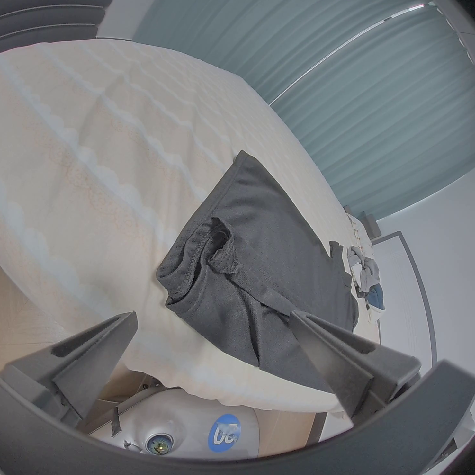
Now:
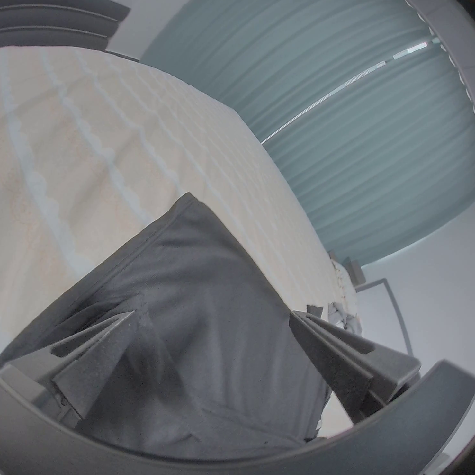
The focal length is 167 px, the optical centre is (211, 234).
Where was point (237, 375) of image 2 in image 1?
[293, 271]
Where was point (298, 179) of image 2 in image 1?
[309, 138]
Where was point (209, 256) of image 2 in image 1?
[263, 192]
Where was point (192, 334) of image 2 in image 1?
[266, 236]
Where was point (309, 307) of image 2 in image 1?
[331, 243]
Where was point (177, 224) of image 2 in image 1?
[241, 170]
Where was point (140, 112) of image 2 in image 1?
[185, 92]
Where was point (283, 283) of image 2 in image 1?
[309, 221]
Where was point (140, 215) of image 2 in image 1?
[219, 165]
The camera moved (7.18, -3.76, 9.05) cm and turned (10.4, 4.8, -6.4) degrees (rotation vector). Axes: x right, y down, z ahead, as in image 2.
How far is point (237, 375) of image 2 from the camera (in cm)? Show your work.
In image 1: (293, 271)
Lens distortion: too large to triangulate
Depth ≈ 14.7 cm
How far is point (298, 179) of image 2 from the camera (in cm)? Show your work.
In image 1: (309, 138)
Lens distortion: too large to triangulate
Depth ≈ 134.8 cm
